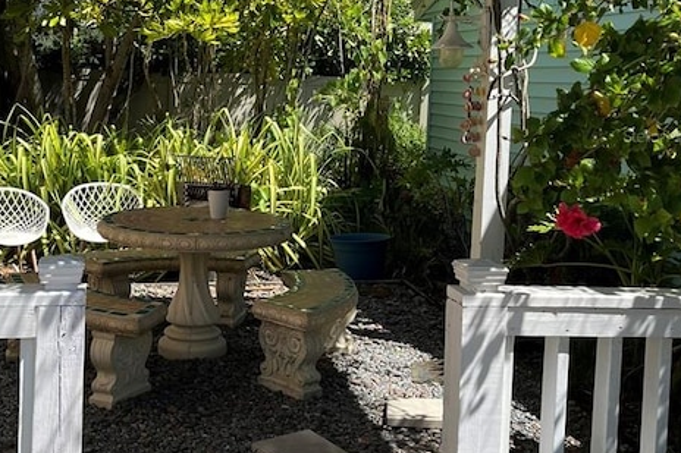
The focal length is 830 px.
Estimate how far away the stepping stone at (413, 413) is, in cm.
412.1
